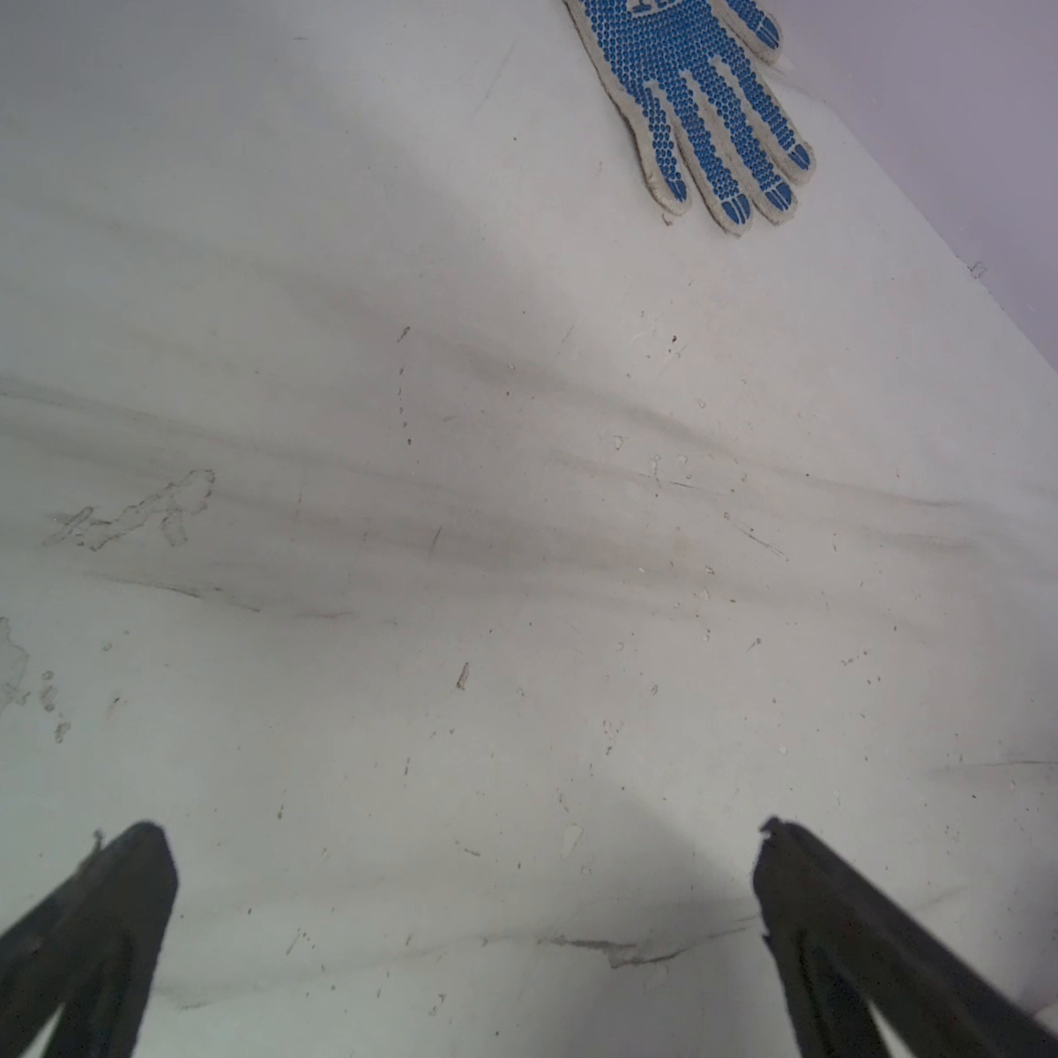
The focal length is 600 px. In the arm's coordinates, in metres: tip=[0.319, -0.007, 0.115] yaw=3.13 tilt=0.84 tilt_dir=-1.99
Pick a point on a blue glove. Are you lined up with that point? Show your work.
Blue glove: pixel (667, 56)
Spot straight below the gripper: (345, 784)
Offset right in the image ≈ 0.142 m
Offset up in the image ≈ 0.319 m
Image right, in the arm's axes = (cos(yaw), sin(yaw)) = (cos(3.13), sin(3.13)) = (-1.000, 0.012)
Image up, in the arm's axes = (-sin(yaw), cos(yaw)) = (-0.012, -1.000)
Move = offset right × image right + offset up × image up = 0.142 × (-1.000, 0.012) + 0.319 × (-0.012, -1.000) = (-0.146, -0.317) m
New position = tip + move = (0.319, -0.007) + (-0.146, -0.317) = (0.173, -0.324) m
Length of the move = √((-0.146)² + (-0.317)²) = 0.349 m
Lined up (within 0.02 m)? 0.349 ≥ 0.02, so no
